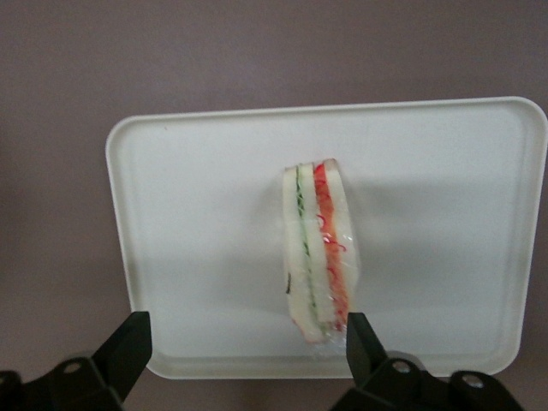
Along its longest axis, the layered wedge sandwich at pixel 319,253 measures 15.1 centimetres.
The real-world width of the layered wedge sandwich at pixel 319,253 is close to 5.7 centimetres.
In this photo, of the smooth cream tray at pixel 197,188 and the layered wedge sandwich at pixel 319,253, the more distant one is the smooth cream tray.
